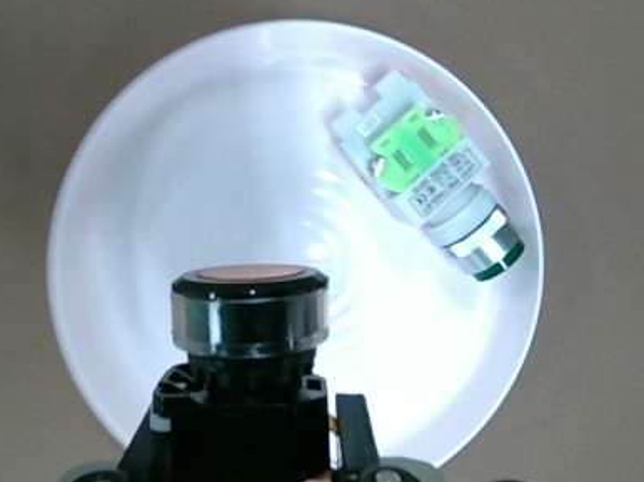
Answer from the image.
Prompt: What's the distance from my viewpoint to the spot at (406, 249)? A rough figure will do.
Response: 10 in

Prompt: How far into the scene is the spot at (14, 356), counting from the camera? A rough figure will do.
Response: 10 in

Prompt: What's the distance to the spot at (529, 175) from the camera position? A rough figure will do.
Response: 11 in

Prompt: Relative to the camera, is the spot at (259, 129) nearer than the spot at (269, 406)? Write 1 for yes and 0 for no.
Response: 0

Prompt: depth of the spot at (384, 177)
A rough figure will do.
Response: 9 in

